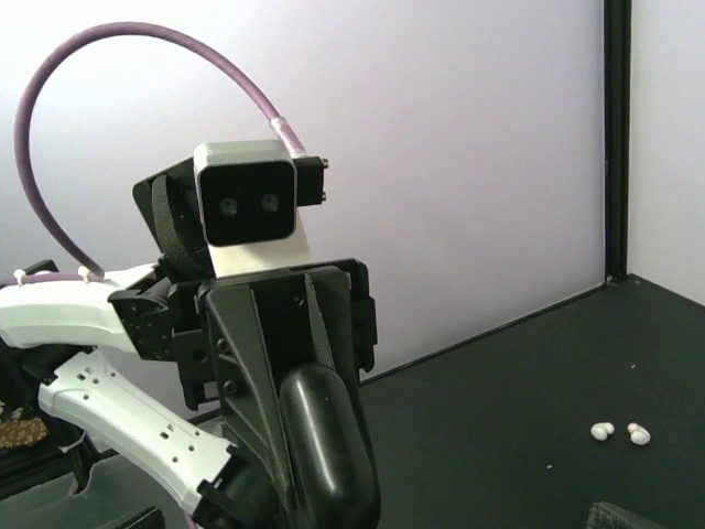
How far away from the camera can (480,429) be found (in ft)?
2.105

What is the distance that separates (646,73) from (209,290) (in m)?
0.816

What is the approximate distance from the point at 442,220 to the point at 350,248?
0.163 meters

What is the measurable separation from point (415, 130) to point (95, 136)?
0.445 meters

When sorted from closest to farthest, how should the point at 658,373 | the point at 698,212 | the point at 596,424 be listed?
the point at 596,424 < the point at 658,373 < the point at 698,212

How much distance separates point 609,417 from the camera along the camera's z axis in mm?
608

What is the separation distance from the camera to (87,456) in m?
0.737

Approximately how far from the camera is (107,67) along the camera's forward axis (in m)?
0.600

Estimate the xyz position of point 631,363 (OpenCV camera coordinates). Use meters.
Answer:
(0.410, 0.145, 0.686)

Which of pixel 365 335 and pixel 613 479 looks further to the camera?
pixel 613 479

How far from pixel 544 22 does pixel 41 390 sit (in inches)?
31.74

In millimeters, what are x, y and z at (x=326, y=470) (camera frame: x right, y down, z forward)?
(-8, 67, 155)

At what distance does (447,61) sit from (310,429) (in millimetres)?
670

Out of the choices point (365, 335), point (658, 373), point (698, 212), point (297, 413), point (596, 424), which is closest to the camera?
point (297, 413)

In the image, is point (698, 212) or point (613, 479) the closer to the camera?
point (613, 479)

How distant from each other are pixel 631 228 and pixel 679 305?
170 millimetres

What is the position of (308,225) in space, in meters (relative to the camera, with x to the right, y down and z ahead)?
(-0.066, -0.059, 0.729)

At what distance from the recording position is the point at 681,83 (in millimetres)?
696

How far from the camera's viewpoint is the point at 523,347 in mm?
779

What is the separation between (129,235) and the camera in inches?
26.58

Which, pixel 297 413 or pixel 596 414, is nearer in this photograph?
pixel 297 413

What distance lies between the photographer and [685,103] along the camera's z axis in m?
0.698

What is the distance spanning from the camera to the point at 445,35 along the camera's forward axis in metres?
0.694
